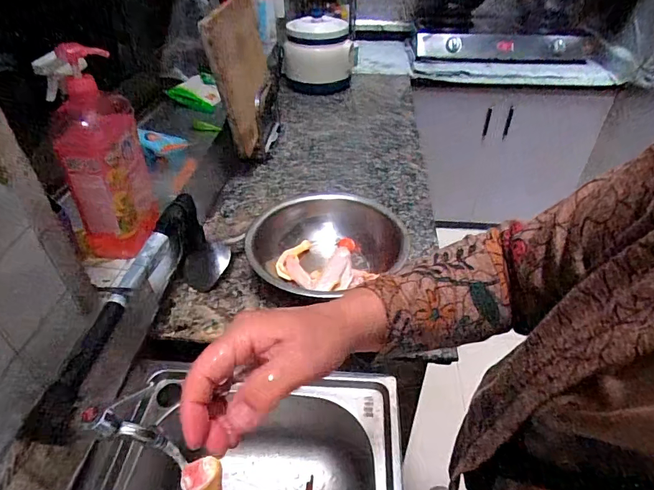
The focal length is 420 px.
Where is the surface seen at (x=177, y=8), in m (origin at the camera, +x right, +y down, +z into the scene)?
(-0.370, -0.585, 1.028)

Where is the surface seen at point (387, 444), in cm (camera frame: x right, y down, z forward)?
(8.0, 26.5, 55.1)

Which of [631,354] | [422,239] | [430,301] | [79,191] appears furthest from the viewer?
[422,239]

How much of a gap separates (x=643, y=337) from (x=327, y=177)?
0.868 meters

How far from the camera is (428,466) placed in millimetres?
1178

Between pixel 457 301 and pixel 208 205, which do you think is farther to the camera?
pixel 208 205

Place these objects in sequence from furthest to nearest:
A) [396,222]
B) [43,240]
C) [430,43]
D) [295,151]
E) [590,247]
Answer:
[430,43] > [295,151] > [396,222] > [43,240] > [590,247]

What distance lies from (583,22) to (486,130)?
1.683 feet

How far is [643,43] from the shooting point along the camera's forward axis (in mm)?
1399

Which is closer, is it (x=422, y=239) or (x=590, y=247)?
(x=590, y=247)

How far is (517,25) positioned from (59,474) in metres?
2.121

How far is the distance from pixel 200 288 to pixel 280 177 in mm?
398

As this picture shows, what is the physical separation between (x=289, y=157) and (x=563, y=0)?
135.9cm

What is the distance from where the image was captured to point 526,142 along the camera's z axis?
5.851ft

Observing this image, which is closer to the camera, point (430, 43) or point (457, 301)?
point (457, 301)

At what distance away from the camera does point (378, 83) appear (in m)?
1.617

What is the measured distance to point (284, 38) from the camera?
1503 millimetres

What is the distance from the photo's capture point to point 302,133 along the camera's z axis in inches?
47.92

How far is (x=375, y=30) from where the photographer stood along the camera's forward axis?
1977 millimetres

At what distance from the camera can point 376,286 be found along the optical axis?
32.0 centimetres

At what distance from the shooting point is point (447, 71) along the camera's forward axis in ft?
5.483

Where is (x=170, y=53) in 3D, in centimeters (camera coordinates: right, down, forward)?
(-41.5, -50.7, 110.3)

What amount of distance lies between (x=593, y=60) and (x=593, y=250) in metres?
1.699
